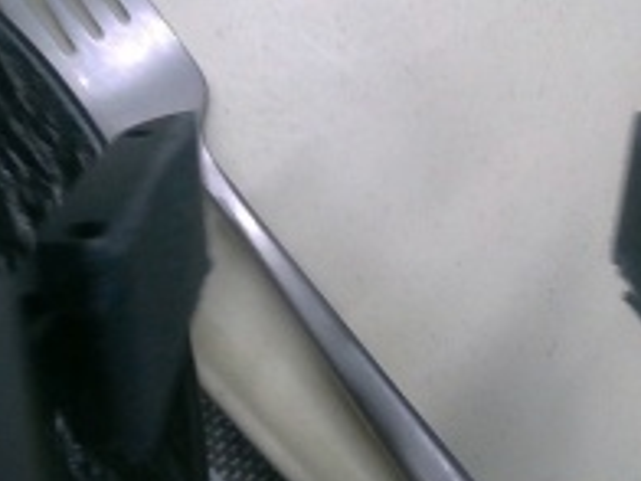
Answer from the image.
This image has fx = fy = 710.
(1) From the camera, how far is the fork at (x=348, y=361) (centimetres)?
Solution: 13.3
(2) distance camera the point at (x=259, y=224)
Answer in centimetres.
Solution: 13.5
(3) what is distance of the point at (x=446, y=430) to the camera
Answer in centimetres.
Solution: 13.4
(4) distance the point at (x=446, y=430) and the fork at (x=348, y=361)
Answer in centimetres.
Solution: 2.3
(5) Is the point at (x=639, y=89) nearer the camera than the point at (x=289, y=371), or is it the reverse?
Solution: point at (x=289, y=371)
